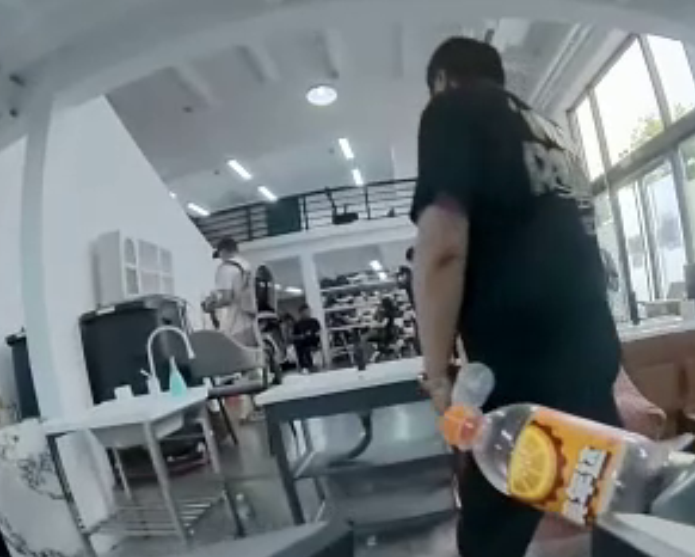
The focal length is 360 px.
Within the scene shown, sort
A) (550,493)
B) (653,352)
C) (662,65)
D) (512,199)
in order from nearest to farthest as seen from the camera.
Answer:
(550,493) < (512,199) < (653,352) < (662,65)

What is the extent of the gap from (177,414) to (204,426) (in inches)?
6.78

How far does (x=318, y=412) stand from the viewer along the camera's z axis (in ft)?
4.130

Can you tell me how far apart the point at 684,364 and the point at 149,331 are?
2.750 metres

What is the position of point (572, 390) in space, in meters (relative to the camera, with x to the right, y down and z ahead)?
(0.380, 0.189, 0.517)

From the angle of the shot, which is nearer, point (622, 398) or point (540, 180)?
point (540, 180)

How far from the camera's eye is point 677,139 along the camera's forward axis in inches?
131.77

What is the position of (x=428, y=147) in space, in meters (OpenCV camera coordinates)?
(0.138, -0.245, 0.652)

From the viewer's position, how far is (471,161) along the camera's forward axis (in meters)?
0.598

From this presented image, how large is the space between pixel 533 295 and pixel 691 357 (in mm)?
1303

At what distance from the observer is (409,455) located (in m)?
1.319

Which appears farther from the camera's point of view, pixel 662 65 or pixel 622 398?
pixel 662 65

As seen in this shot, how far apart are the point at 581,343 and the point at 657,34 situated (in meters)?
2.594

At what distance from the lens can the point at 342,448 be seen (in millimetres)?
1550

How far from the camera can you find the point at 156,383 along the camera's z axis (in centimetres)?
180.2

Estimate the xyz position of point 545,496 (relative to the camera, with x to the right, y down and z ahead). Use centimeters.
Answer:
(9.9, 11.4, 14.7)

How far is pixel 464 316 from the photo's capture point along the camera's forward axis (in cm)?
63.3

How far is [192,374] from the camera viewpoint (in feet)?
6.221

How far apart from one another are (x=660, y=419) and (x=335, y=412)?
3.502ft

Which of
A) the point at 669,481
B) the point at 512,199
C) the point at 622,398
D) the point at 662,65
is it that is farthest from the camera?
the point at 662,65

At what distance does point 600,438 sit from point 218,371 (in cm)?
207.8

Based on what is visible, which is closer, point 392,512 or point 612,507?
point 612,507

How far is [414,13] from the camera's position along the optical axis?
6.088 feet
